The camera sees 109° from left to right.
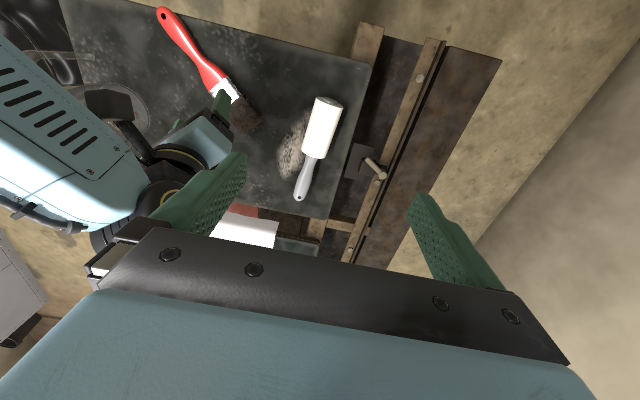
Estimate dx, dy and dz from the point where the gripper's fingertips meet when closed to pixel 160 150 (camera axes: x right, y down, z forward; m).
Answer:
(-0.176, -0.043, 0.091)

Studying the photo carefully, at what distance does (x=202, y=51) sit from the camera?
1.319 ft

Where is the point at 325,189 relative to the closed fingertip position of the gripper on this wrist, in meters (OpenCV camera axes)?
(0.005, -0.016, 0.387)

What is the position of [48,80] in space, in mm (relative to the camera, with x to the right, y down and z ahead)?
(-183, -80, 155)

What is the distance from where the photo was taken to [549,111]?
1.139m

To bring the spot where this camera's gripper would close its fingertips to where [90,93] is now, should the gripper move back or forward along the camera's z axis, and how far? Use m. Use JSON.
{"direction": "forward", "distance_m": 0.041}

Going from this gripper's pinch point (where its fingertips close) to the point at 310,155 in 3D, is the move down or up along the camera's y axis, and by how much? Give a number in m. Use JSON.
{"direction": "up", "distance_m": 0.076}

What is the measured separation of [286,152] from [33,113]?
0.372m

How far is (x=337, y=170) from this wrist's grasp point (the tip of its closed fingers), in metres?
0.365

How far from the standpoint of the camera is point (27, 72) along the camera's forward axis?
0.145 metres

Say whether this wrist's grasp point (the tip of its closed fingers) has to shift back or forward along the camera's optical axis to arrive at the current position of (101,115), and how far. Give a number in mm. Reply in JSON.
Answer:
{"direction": "forward", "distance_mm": 42}

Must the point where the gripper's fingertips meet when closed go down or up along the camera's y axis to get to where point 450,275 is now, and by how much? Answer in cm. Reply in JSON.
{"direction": "down", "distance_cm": 4.3}

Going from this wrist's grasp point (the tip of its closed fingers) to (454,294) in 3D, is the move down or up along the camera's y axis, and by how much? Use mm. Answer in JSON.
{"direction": "down", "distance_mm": 36}

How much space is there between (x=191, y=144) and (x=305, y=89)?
251 mm

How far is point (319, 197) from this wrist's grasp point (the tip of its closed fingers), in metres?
0.400

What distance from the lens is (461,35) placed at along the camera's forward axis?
3.263ft

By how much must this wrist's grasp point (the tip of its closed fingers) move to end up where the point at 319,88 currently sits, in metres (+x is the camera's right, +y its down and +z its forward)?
(-0.008, -0.197, 0.272)

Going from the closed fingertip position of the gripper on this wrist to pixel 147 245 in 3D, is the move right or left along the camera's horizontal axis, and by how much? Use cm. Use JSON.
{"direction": "left", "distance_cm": 5.1}

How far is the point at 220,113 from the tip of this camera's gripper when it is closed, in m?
0.223

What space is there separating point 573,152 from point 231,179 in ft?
5.403
